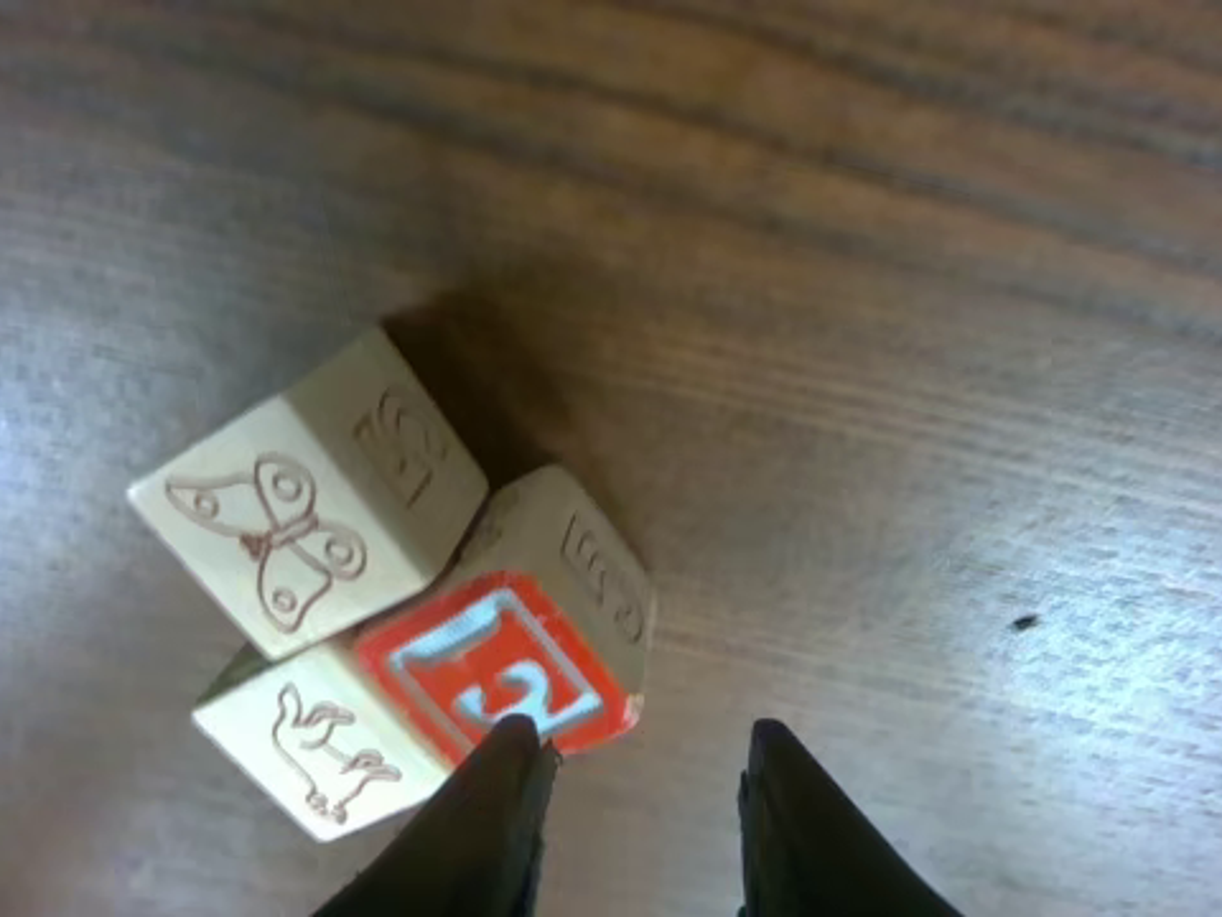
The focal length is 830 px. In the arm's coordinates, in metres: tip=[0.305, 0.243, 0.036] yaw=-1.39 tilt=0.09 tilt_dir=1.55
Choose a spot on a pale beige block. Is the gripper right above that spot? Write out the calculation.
Pale beige block: at (546, 536)
Where the gripper would land: (652, 624)
Offset right in the picture ≈ -0.015 m
Offset up in the picture ≈ 0.013 m
Picture right, in the arm's axes = (cos(yaw), sin(yaw)) = (cos(-1.39), sin(-1.39)) = (0.180, -0.984)
Picture up, in the arm's axes = (-sin(yaw), cos(yaw)) = (0.984, 0.180)
Move = offset right × picture right + offset up × picture up = -0.015 × (0.180, -0.984) + 0.013 × (0.984, 0.180) = (0.010, 0.017) m
New position = tip + move = (0.305, 0.243) + (0.010, 0.017) = (0.315, 0.260) m
Length of the move = √(0.010² + 0.017²) = 0.01972 m
Lined up (within 0.02 m)? 0.01972 < 0.02, so yes
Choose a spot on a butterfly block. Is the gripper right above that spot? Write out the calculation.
Butterfly block: at (314, 508)
Where the gripper would land: (652, 624)
Offset right in the picture ≈ -0.041 m
Offset up in the picture ≈ 0.023 m
Picture right, in the arm's axes = (cos(yaw), sin(yaw)) = (cos(-1.39), sin(-1.39)) = (0.180, -0.984)
Picture up, in the arm's axes = (-sin(yaw), cos(yaw)) = (0.984, 0.180)
Move = offset right × picture right + offset up × picture up = -0.041 × (0.180, -0.984) + 0.023 × (0.984, 0.180) = (0.015, 0.044) m
New position = tip + move = (0.305, 0.243) + (0.015, 0.044) = (0.320, 0.287) m
Length of the move = √(0.015² + 0.044²) = 0.046 m
Lined up (within 0.02 m)? 0.046 ≥ 0.02, so no
